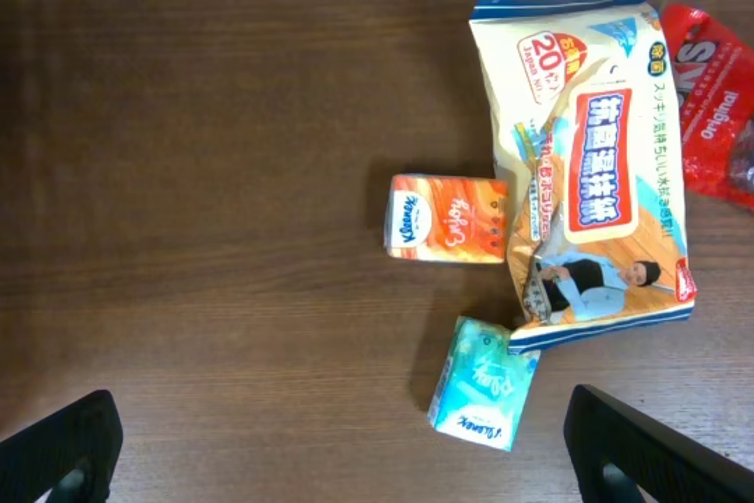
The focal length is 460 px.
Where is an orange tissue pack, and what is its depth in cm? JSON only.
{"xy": [446, 218], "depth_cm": 29.1}
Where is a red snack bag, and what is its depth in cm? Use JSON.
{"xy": [733, 97], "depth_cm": 27.7}
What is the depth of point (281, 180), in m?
0.32
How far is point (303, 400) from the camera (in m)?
0.32
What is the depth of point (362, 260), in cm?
31.7
